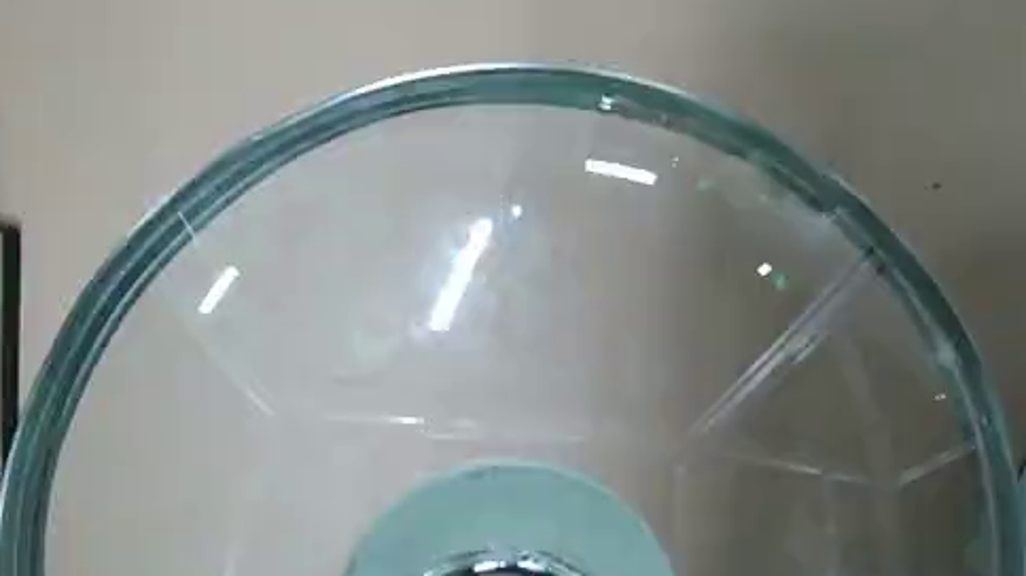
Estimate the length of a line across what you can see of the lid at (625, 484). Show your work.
True size ~ 22.2 cm
Edges: (7, 484), (1012, 484)
Size in pixels = 1012 - 7 = 1005 px
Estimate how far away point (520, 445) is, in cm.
24.7
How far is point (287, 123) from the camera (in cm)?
17.6
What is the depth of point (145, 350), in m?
0.193
